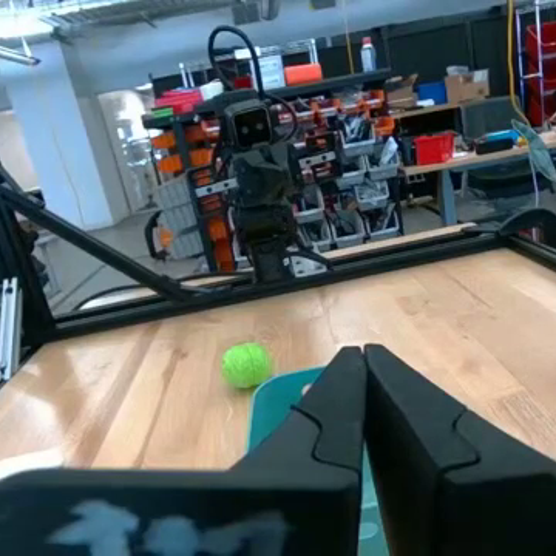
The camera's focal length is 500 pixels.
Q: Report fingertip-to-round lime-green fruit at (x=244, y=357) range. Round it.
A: The distance separating the round lime-green fruit at (x=244, y=357) from the fingertips is 40 cm.
